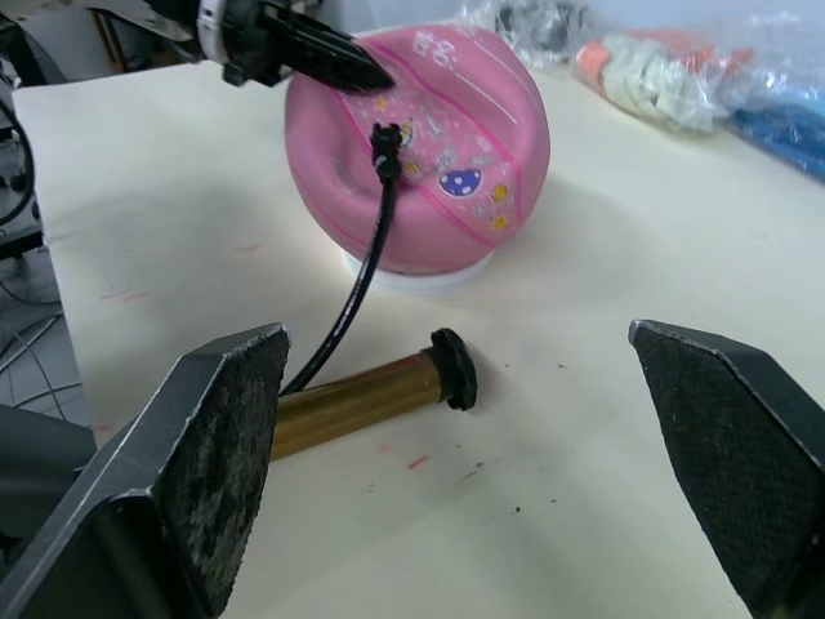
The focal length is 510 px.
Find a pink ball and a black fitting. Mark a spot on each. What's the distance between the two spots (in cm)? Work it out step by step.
Pink ball: at (465, 102), depth ≈ 28.6 cm
Black fitting: at (384, 138), depth ≈ 27.6 cm
Offset in the image plane ≈ 5.2 cm
Depth offset = 28.6 − 27.6 = 1.0 cm
Total distance = √(offset in the image plane² + depth offset²) = √(5.2² + 1.0²) = 5.3 cm
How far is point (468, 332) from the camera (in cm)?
31.6
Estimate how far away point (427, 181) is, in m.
0.278
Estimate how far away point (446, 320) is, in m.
0.324
